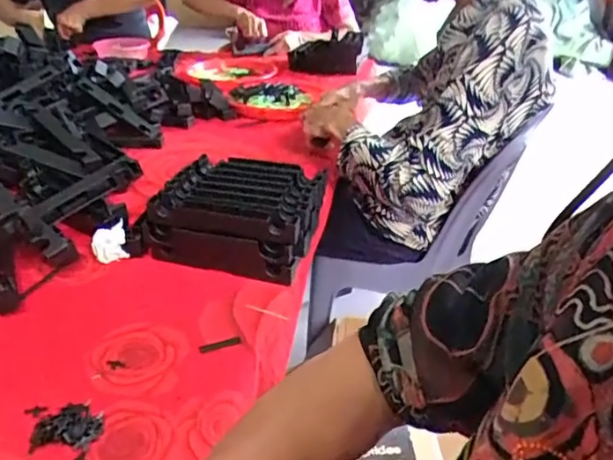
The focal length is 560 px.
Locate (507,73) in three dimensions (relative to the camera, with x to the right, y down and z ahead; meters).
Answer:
(0.306, -0.238, 0.859)

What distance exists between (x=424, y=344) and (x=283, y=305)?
1.350 feet

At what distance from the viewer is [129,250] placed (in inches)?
30.13

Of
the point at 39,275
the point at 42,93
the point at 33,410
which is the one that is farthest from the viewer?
the point at 42,93

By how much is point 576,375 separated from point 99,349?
0.498 m

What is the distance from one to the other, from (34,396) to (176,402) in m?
0.133

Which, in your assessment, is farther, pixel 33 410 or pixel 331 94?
pixel 331 94

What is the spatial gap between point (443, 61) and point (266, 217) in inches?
19.08

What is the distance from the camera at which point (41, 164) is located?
88.2 centimetres

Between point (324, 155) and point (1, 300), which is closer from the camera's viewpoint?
point (1, 300)

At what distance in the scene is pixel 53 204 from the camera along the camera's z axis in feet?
2.573

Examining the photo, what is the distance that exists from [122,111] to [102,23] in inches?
33.77

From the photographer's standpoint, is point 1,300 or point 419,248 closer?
point 1,300

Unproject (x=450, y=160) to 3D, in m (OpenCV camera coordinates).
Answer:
(0.215, -0.103, 0.842)

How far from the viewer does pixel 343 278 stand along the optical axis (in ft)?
3.836

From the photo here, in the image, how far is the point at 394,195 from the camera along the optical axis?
869mm

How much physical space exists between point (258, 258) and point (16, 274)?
0.327 m

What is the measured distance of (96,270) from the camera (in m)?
0.736

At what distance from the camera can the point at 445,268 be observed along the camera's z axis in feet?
3.754

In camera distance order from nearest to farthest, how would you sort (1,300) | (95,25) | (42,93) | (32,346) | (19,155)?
(32,346) < (1,300) < (19,155) < (42,93) < (95,25)

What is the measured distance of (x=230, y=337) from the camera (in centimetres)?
62.9

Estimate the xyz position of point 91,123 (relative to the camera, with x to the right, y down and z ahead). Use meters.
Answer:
(-0.416, -0.205, 1.087)

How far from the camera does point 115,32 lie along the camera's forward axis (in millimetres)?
1743
